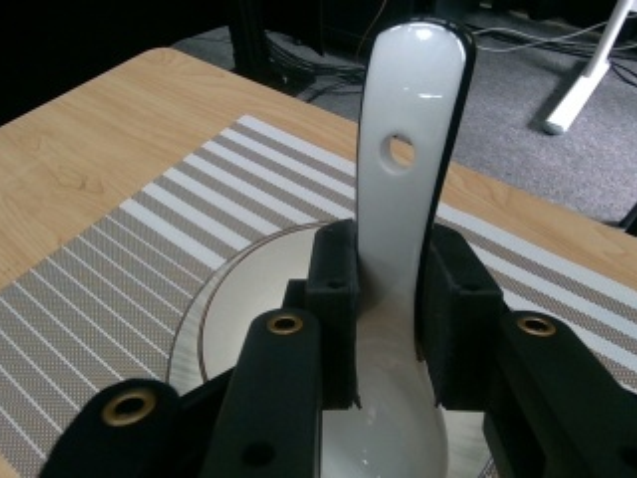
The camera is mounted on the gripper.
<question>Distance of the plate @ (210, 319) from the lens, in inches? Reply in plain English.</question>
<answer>Measured from the camera, the plate @ (210, 319) is 8.0 inches away.</answer>
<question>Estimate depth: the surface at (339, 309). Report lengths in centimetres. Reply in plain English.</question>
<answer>The surface at (339, 309) sits 7.7 centimetres from the camera.</answer>
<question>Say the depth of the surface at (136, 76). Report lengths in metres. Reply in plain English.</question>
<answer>The camera sees the surface at (136, 76) at a depth of 0.483 metres.</answer>
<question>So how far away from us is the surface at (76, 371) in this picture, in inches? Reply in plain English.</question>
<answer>From where the picture was taken, the surface at (76, 371) is about 10.5 inches away.</answer>
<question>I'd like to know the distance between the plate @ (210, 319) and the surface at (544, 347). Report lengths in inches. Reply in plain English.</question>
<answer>The Euclidean distance from the plate @ (210, 319) to the surface at (544, 347) measures 6.5 inches.</answer>
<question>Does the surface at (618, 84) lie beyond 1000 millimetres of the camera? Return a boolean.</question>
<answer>True</answer>
